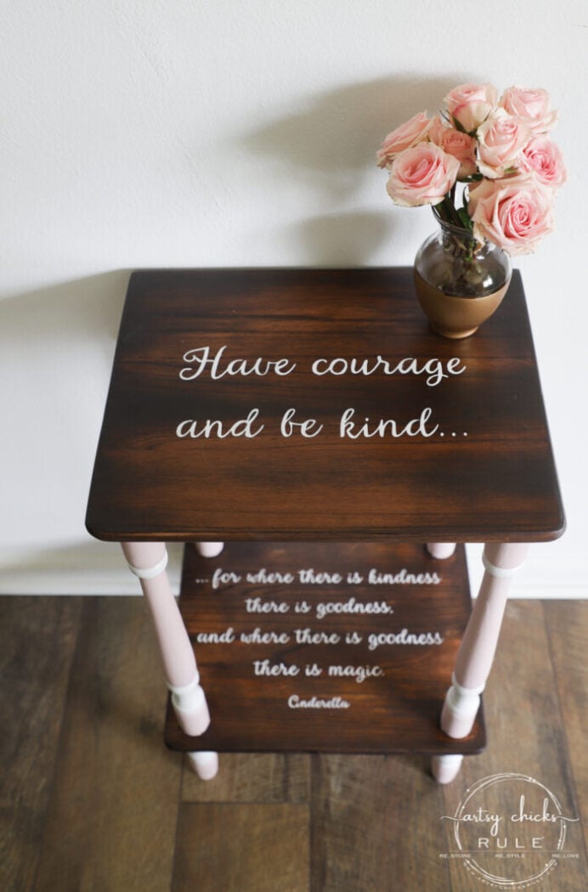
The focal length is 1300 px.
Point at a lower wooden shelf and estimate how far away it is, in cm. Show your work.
Position in the image: (325, 648)
Edges: (195, 646), (457, 648)
Span in pixels = √((457 − 195)² + (648 − 646)²) = 262 px
True span ≈ 33.6 cm
Distance from the camera = focal length × true span / span in pixels = 1300 × 33.6 / 262 = 166.7 cm
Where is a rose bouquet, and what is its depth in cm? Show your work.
Position in the image: (481, 164)
Edges: (385, 139), (562, 183)
Span in pixels = √((562 − 385)² + (183 − 139)²) = 182 px
True span ≈ 17.5 cm
Distance from the camera = focal length × true span / span in pixels = 1300 × 17.5 / 182 = 125.0 cm
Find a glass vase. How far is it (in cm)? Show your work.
Position in the image: (460, 280)
Edges: (459, 227), (460, 337)
Span in pixels = √((460 − 459)² + (337 − 227)²) = 110 px
True span ≈ 11.4 cm
Distance from the camera = focal length × true span / span in pixels = 1300 × 11.4 / 110 = 134.7 cm
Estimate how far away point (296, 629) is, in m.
1.677
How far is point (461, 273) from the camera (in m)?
1.333
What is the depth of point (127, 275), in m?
1.498
